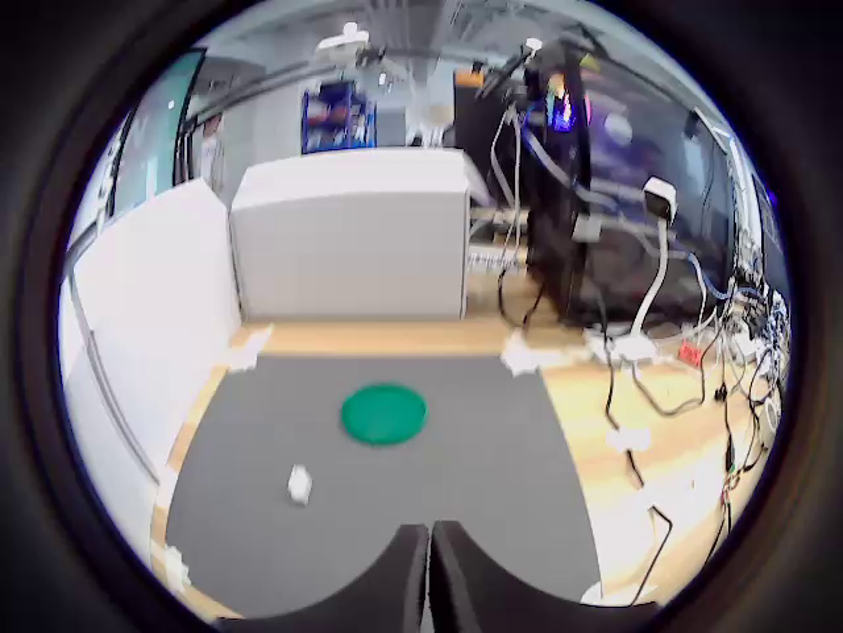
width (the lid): 0.086 meters
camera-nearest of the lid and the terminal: The terminal
